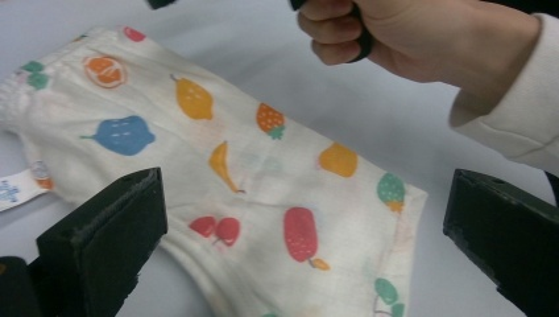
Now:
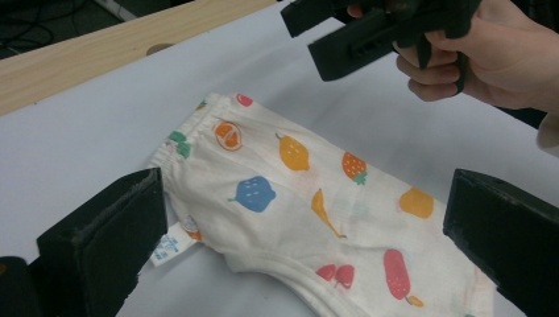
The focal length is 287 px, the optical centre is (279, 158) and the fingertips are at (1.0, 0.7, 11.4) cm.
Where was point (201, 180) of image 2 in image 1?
[55, 117]
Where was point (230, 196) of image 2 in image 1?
[85, 133]
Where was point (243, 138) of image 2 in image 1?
[129, 77]
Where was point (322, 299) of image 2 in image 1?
[195, 258]
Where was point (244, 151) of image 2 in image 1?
[126, 90]
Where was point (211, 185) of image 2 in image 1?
[67, 123]
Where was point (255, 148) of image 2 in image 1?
[144, 90]
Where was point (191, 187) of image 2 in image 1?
[35, 123]
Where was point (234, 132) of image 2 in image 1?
[116, 69]
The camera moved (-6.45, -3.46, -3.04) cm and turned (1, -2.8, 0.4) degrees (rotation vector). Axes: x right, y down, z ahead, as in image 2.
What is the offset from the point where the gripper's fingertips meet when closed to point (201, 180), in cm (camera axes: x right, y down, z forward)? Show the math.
In image 1: (55, 117)
Lens distortion: small
With the camera's turn undone = (55, 117) rotated by (-1, 2.8, -0.4) degrees = (77, 125)
Parallax in x = 77 - 201 = -124 px
Pixels from centre = 77 - 279 = -202 px
Depth = (focal length × move right - pixels from centre × move ahead) / parallax = (287 × (-6.45) - (-202) × (-3.04)) / (-124) = (-1851.15 - 614.08) / (-124) = -2465.23 / (-124) = 19.9 cm
Right of the camera = (x - centre x) × depth / focal length = (201 - 279) × 19.9 / 287 = -5.4 cm
Down from the camera = (y - centre y) × depth / focal length = (180 - 158) × 19.9 / 287 = 1.5 cm
Offset = (right, down, depth) - fingertips = (-5.4, 1.5, 19.9) - (1.0, 0.7, 11.4) = (-6.4, 0.8, 8.5) cm
If I closed now, would that point be between the fingertips? no
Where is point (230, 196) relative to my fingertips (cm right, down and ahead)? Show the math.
In image 1: (85, 133)
Lens distortion: small
With the camera's turn undone = (85, 133) rotated by (-1, 2.8, -0.4) degrees = (105, 140)
Parallax in x = 105 - 230 = -125 px
Pixels from centre = 105 - 279 = -174 px
Depth = (focal length × move right - pixels from centre × move ahead) / parallax = (287 × (-6.45) - (-174) × (-3.04)) / (-125) = (-1851.15 - 528.96) / (-125) = -2380.11 / (-125) = 19.0 cm
Right of the camera = (x - centre x) × depth / focal length = (230 - 279) × 19.0 / 287 = -3.2 cm
Down from the camera = (y - centre y) × depth / focal length = (196 - 158) × 19.0 / 287 = 2.5 cm
Offset = (right, down, depth) - fingertips = (-3.2, 2.5, 19.0) - (1.0, 0.7, 11.4) = (-4.2, 1.8, 7.6) cm
If I closed now, would that point be between the fingertips? no
